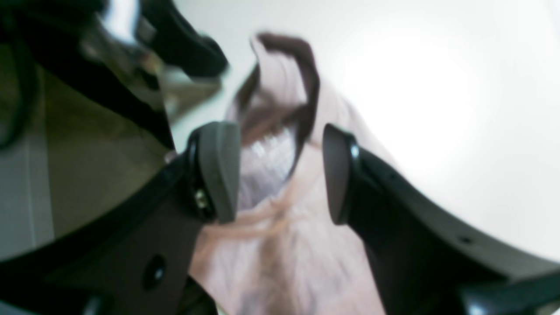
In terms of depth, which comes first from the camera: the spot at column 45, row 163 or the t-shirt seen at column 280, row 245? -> the t-shirt seen at column 280, row 245
